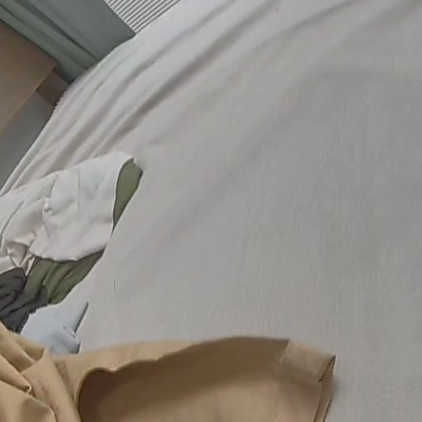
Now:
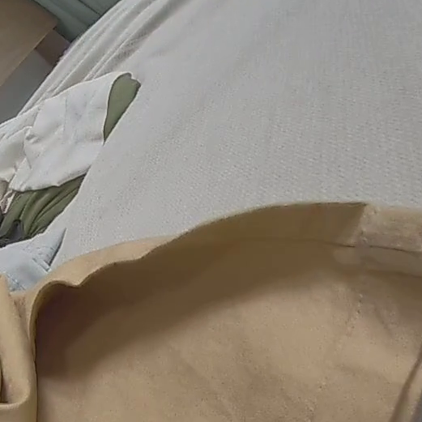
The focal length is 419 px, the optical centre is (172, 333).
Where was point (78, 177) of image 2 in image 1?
[93, 255]
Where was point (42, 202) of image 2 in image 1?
[62, 272]
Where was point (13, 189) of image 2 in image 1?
[33, 254]
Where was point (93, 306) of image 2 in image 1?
[119, 378]
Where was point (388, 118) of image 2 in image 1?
[316, 265]
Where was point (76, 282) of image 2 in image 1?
[112, 369]
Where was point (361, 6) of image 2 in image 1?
[314, 148]
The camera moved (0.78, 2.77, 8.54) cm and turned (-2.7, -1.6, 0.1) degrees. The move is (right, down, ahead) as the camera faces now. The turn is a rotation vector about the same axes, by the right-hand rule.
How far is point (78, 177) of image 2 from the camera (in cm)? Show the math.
Same point in image 1: (93, 255)
Lens distortion: too large to triangulate
Estimated depth ≈ 33.1 cm
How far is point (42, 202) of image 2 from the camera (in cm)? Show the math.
Same point in image 1: (62, 272)
Lens distortion: too large to triangulate
Estimated depth ≈ 33.9 cm
